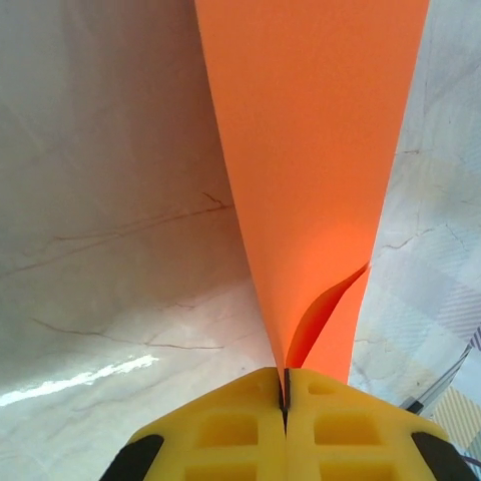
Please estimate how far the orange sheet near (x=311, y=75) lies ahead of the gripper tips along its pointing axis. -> Around 1.3 in forward.
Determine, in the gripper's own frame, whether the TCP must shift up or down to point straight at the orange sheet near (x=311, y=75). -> Move the gripper up.
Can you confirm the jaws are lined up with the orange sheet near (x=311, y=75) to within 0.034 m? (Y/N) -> N
